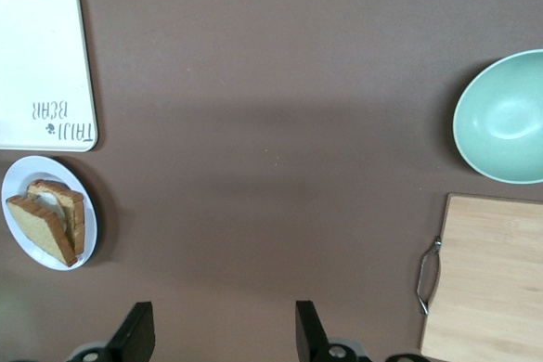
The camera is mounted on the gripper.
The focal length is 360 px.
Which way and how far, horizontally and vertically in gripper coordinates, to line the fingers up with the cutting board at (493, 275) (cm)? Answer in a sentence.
To line the gripper up with the cutting board at (493, 275) in its own frame, it should move 31.9 cm to the right and 8.6 cm down.
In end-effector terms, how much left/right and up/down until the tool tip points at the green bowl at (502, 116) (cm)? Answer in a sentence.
That's 29.8 cm to the right and 10.8 cm up.
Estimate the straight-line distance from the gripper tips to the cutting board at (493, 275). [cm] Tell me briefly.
Looks like 42.6 cm.
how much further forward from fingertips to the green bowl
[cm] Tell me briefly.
Close to 24.5 cm.
